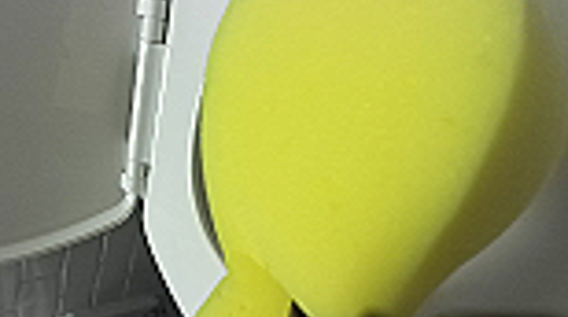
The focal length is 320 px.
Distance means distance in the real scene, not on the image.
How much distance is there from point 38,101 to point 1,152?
0.058 meters

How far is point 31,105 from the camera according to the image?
0.935 feet

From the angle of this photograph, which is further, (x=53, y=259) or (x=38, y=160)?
(x=53, y=259)

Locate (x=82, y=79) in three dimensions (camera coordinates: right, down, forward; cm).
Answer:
(-19.2, -7.6, 30.1)

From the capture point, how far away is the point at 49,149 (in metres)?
0.304

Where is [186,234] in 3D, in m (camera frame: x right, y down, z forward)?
(-0.097, 0.075, 0.315)

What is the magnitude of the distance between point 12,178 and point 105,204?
3.43 inches

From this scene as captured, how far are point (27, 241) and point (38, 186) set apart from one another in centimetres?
6.2

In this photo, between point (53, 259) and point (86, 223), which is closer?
point (86, 223)

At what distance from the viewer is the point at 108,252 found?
769 mm

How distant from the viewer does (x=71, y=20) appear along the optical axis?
0.282 metres

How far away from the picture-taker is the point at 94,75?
0.998 feet

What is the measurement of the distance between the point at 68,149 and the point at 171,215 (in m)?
0.122

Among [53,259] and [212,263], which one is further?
[53,259]

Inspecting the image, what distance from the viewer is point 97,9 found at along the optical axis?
28.9 centimetres

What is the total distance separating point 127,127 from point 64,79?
71 millimetres

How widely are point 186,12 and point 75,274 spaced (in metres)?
0.726

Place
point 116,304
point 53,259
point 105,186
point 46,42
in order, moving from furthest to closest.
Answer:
point 116,304
point 53,259
point 105,186
point 46,42

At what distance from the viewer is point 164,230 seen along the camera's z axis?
33.7 cm

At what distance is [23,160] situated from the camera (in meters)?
0.295

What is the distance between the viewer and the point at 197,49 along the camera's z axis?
0.286 meters

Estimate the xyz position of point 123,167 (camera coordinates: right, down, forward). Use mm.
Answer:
(-178, 10, 349)

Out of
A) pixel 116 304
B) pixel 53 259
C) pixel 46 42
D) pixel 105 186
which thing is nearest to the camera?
pixel 46 42
